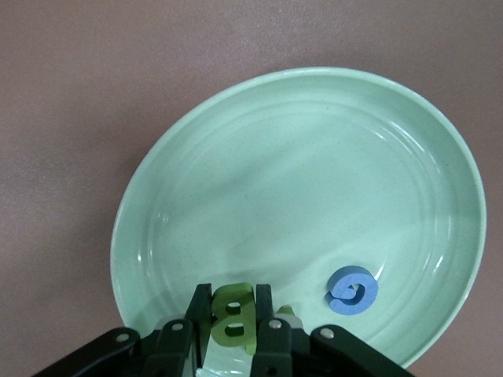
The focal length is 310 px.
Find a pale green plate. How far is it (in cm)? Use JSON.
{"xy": [306, 173], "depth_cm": 16.6}
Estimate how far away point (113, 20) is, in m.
0.14
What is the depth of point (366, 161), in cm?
16.7
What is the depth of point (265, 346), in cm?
10.0
